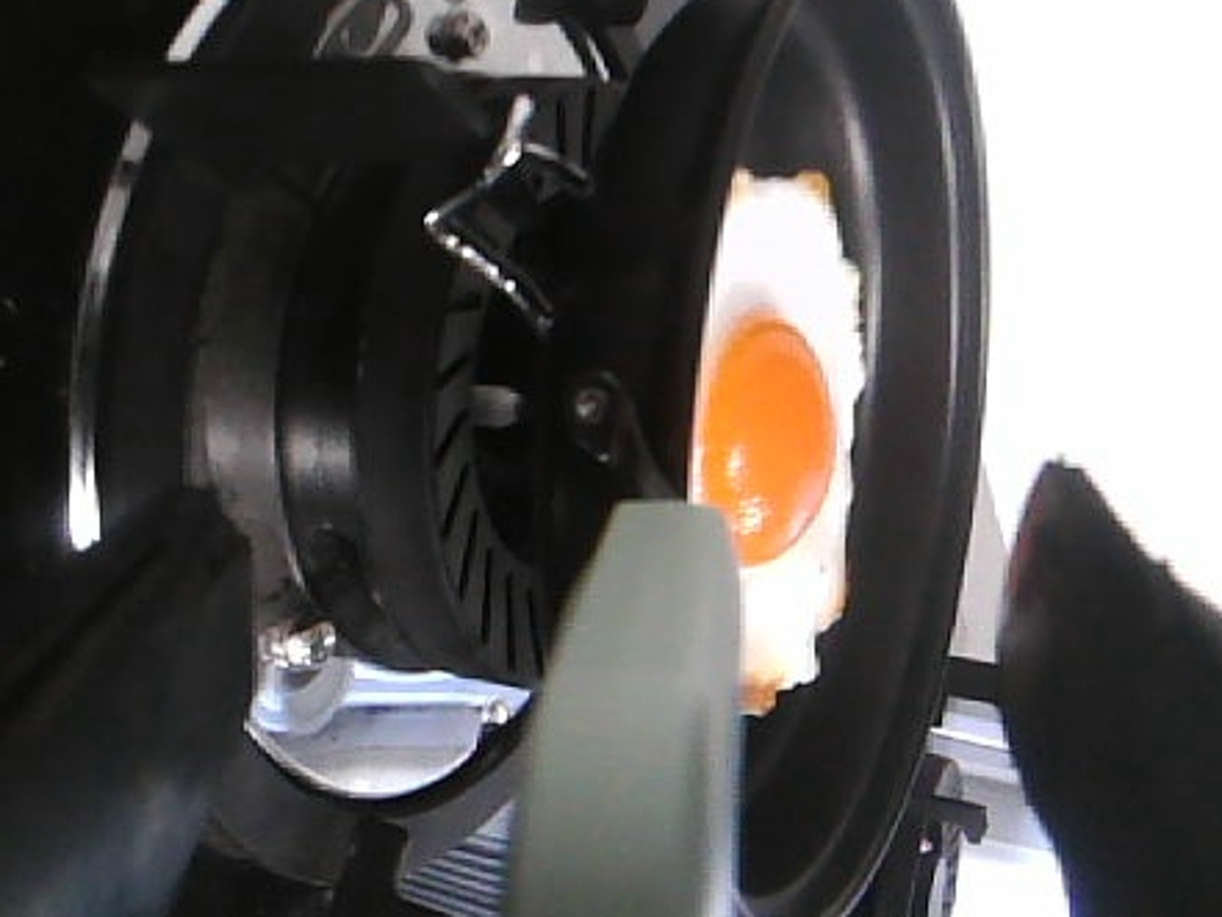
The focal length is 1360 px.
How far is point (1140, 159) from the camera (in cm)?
54.8
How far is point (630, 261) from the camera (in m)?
0.172
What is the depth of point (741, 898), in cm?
20.8
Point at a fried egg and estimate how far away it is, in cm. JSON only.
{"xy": [780, 380], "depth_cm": 22.7}
